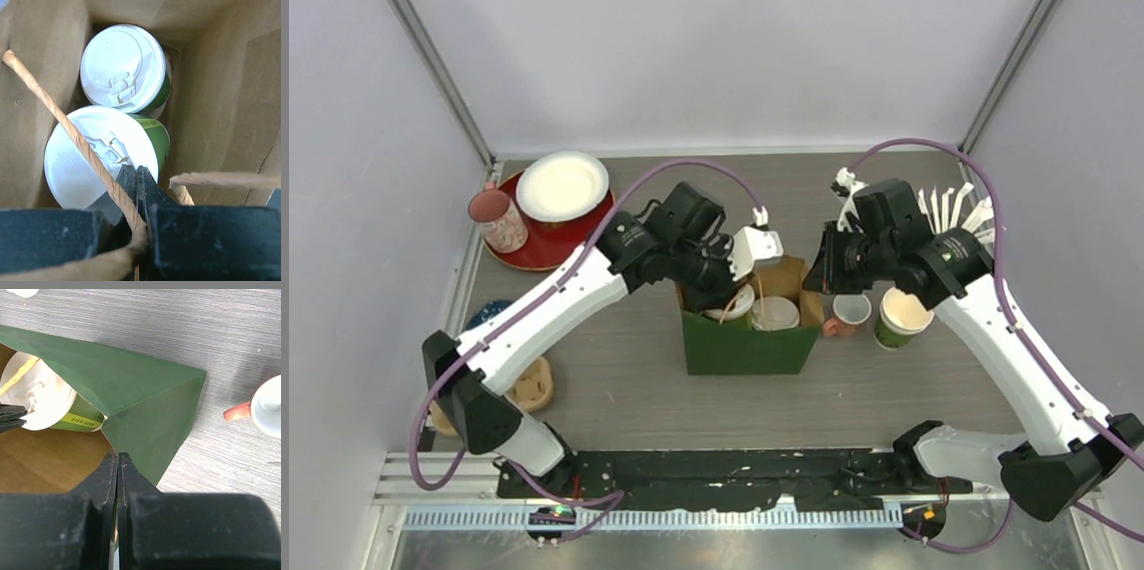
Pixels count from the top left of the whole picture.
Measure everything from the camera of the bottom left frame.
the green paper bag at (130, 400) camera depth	5 inches
